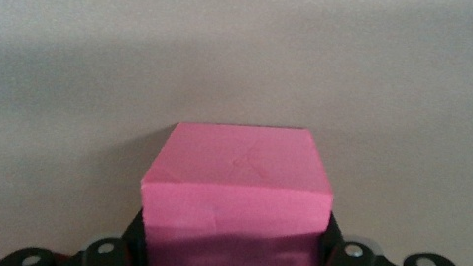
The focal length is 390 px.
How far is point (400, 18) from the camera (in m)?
0.167
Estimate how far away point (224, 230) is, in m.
0.119
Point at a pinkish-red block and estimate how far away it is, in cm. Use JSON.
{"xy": [236, 197], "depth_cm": 11.6}
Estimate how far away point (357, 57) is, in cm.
17.0
